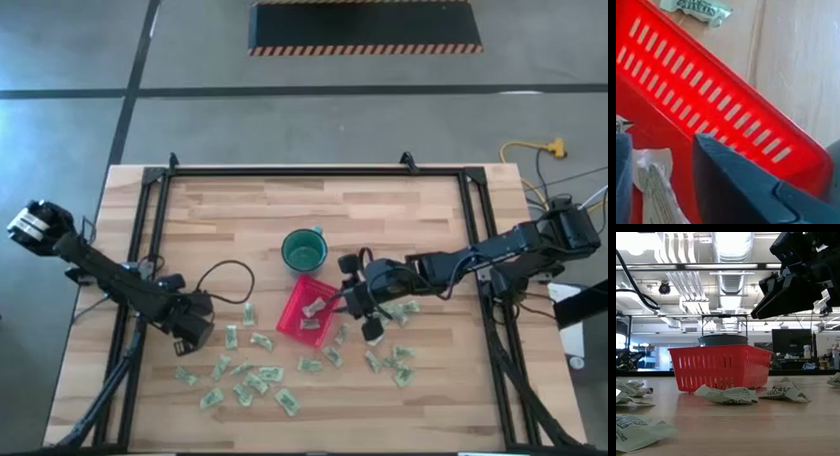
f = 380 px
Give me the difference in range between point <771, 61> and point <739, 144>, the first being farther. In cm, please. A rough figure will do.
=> The difference in camera distance, point <771, 61> minus point <739, 144>, is 9 cm.
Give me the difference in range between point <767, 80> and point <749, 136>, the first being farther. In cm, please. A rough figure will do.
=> The difference in camera distance, point <767, 80> minus point <749, 136>, is 8 cm.
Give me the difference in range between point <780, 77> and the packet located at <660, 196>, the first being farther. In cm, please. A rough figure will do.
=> The difference in camera distance, point <780, 77> minus the packet located at <660, 196>, is 11 cm.
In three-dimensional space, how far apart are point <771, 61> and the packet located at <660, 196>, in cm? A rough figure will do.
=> Between point <771, 61> and the packet located at <660, 196>, the distance is 16 cm.
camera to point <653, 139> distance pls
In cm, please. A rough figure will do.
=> Point <653, 139> sits 23 cm from the camera.
